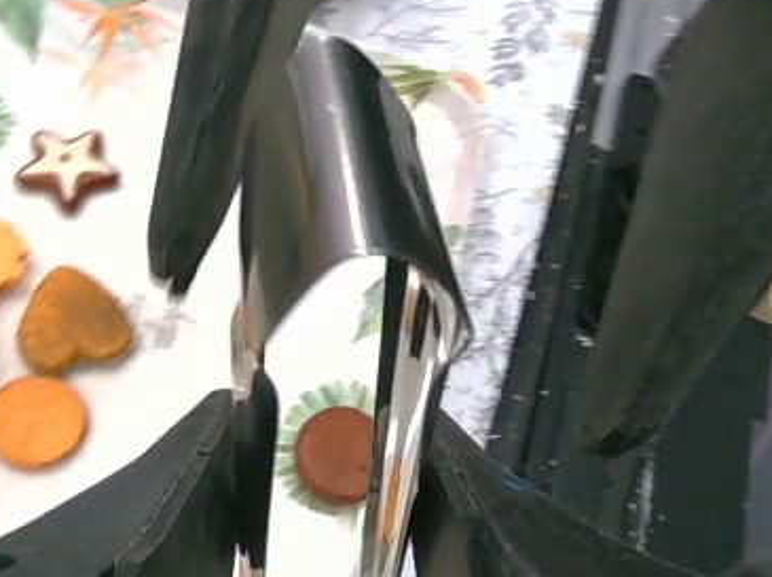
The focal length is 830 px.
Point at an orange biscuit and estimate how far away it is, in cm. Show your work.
Position in the image: (37, 421)
Edge pixels: (34, 377), (34, 468)
Size in the image = 468 − 377 = 91 px
Physical size ≈ 4.0 cm
Depth = focal length × physical size / size in the image = 830 × 4.0 / 91 = 36.5 cm
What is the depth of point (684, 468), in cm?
42.5
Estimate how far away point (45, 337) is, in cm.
36.9
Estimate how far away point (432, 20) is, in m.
0.538
